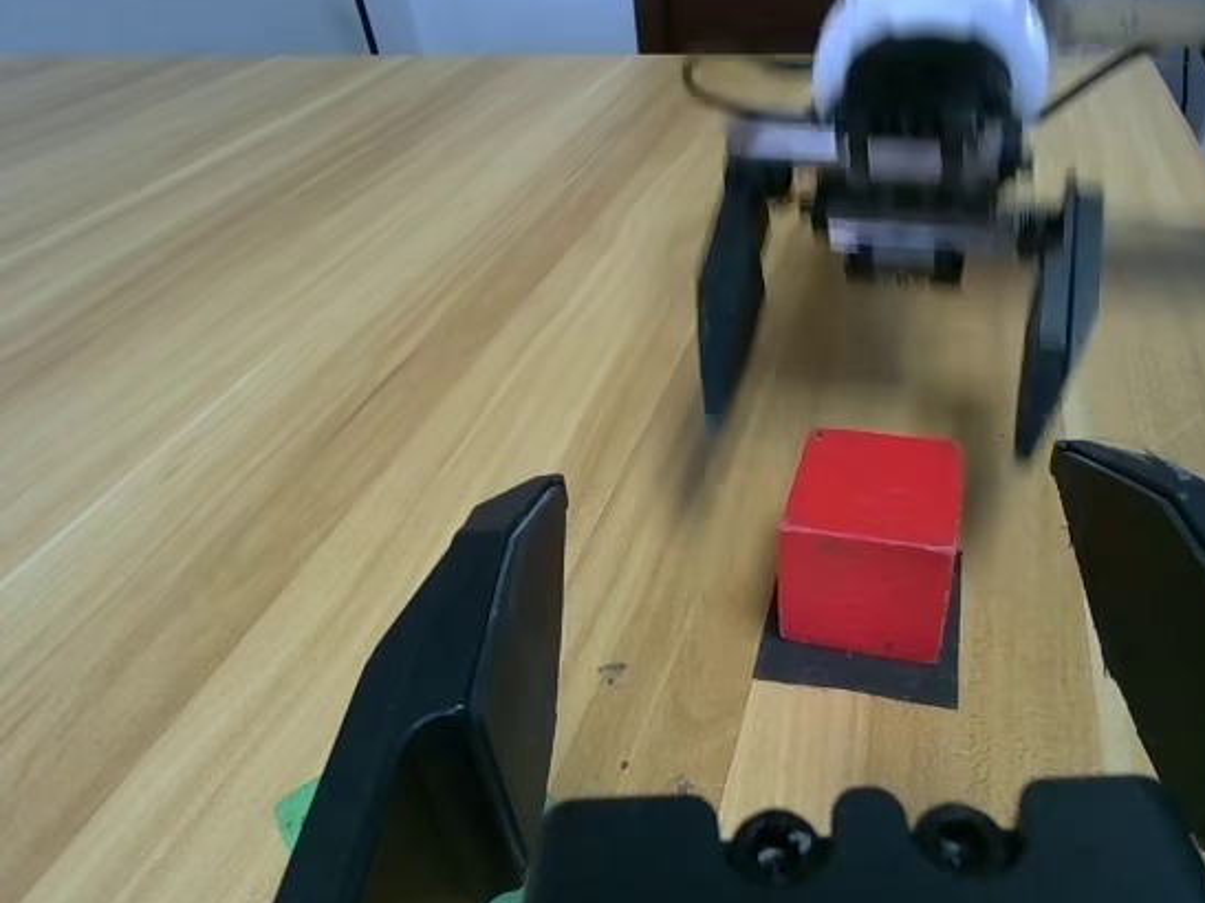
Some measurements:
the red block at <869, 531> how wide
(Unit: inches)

1.6

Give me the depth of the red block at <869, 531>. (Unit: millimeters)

202

